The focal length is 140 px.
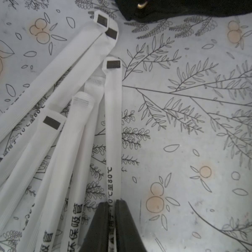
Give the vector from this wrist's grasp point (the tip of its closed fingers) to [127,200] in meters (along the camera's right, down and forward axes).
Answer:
(0.012, -0.003, 0.003)

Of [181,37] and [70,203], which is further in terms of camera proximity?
[181,37]

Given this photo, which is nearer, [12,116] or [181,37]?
[12,116]

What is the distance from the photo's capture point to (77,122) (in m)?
0.087

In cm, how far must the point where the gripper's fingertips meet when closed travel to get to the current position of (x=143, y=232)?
2.8

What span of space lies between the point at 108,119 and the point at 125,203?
51 mm

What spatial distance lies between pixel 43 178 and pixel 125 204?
0.055 m

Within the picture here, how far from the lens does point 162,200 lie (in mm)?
101

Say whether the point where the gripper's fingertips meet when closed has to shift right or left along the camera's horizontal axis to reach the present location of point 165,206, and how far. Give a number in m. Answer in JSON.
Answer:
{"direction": "right", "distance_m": 0.038}

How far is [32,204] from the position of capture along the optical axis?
0.283 feet

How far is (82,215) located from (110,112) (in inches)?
2.67

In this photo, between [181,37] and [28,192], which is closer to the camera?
[28,192]

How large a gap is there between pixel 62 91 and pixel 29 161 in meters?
0.047

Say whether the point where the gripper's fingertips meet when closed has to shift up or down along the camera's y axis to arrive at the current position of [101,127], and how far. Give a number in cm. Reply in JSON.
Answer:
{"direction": "up", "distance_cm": 5.0}

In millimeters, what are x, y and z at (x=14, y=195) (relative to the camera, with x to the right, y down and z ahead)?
(-71, 42, 83)

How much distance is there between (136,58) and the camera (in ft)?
0.336

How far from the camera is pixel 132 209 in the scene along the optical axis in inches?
3.84

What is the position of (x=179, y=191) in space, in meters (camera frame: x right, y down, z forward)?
(0.036, 0.042, 0.103)

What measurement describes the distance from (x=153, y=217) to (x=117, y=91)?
3.33 inches

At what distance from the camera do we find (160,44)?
106mm

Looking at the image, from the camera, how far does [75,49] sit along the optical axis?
0.307 feet

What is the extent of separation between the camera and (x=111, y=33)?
0.324 ft

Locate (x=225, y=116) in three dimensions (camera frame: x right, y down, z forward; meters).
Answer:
(0.071, -0.006, 0.111)

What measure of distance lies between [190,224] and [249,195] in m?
0.047

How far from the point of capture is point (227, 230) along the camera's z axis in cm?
10.7
